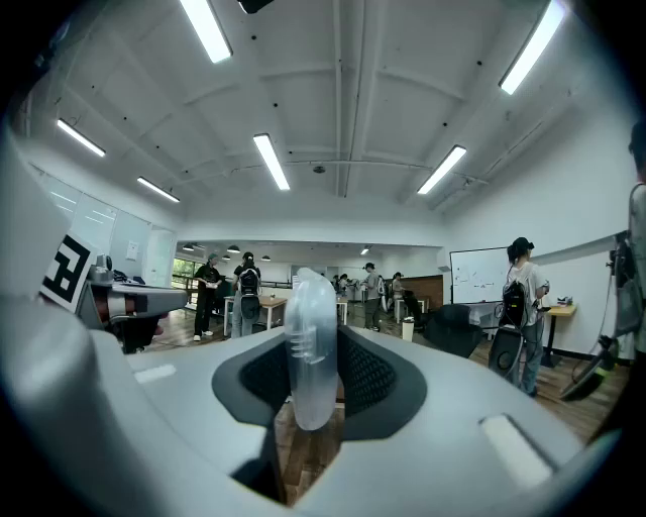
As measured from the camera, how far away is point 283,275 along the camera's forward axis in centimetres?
585.6

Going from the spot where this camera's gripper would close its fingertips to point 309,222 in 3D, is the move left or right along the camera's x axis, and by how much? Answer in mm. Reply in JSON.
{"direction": "left", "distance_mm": 344}

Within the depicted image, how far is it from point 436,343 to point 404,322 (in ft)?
1.251

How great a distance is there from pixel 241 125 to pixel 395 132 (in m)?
2.524

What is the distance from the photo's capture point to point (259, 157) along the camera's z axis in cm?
269.1

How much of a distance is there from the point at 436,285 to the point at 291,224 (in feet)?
14.360

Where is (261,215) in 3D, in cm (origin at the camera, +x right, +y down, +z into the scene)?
(-161.3, -101.3, 374.3)

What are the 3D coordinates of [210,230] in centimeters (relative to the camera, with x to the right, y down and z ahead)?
(-327.1, -68.3, 377.6)

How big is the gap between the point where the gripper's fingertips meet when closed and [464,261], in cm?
299.2

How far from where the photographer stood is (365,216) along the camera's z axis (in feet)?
11.781

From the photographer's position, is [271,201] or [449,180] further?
[271,201]

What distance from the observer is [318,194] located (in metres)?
3.744

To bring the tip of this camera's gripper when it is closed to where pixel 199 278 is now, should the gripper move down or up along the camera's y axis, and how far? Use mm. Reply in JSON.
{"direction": "down", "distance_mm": 371}

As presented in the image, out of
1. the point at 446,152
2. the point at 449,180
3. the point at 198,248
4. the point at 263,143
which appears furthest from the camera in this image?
the point at 198,248

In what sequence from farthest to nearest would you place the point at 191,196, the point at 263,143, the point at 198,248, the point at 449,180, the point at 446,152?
the point at 198,248 > the point at 191,196 > the point at 449,180 > the point at 446,152 > the point at 263,143

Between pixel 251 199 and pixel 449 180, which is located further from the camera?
pixel 251 199

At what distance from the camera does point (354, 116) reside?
5.379ft

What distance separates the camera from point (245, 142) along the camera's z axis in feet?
7.612

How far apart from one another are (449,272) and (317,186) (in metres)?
3.994

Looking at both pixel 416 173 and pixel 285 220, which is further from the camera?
pixel 285 220

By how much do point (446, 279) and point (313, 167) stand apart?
13.815 feet

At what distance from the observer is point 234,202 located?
3.855 meters

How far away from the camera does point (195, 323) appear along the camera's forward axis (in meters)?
2.051

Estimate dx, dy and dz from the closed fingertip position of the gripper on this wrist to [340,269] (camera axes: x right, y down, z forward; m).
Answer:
(0.644, 0.503, 5.590)

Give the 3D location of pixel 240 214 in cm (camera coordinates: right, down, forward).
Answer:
(-226.7, -108.8, 378.5)

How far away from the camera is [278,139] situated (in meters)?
2.248

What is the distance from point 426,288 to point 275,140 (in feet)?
18.197
